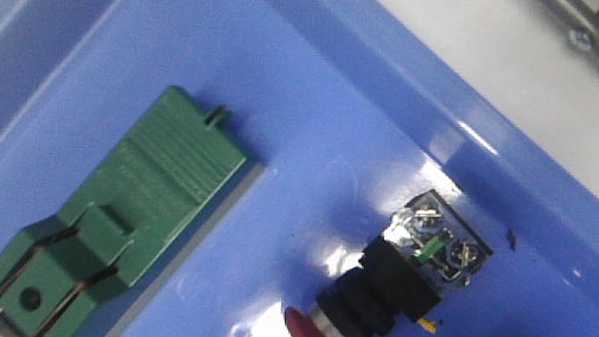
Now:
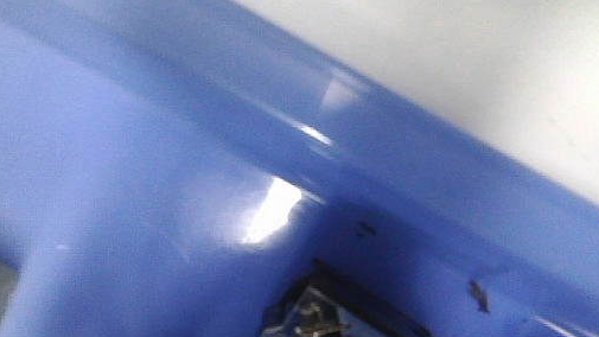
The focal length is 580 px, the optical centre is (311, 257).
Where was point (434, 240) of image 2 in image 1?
[495, 200]
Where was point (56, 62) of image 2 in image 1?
[321, 64]
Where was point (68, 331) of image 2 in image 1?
[279, 205]
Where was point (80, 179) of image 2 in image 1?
[313, 125]
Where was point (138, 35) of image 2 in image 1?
[375, 57]
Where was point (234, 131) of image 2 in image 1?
[402, 118]
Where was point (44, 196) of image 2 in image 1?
[292, 129]
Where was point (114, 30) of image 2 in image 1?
[363, 53]
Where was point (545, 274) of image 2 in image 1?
[551, 225]
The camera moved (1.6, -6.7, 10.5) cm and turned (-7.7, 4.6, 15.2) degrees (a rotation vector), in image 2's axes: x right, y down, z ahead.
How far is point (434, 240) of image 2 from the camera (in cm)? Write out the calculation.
Same point in image 1: (495, 200)
Lens distortion: small
Without the rotation = (495, 200) rotated by (7.7, -4.6, -15.2) degrees = (418, 82)
Parallax in y = 82 − 240 = -158 px
Pixels from centre = 82 − 257 = -175 px
Depth = (focal length × move down − pixels from centre × move ahead) ÷ parallax = (580 × (-6.7) − (-175) × 10.5) ÷ (-158) = (-3886 − (-1837.5)) ÷ (-158) = -2048.5 ÷ (-158) = 13.0 cm
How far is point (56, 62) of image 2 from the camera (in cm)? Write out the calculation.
Same point in image 1: (321, 64)
Lens distortion: small
Without the rotation = (321, 64) rotated by (7.7, -4.6, -15.2) degrees = (209, -17)
Parallax in x = 209 − 56 = 153 px
Pixels from centre = 209 − 311 = -102 px
Depth = (focal length × move right − pixels from centre × move ahead) ÷ parallax = (580 × 1.6 − (-102) × 10.5) ÷ 153 = (928 − (-1071)) ÷ 153 = 1999 ÷ 153 = 13.1 cm
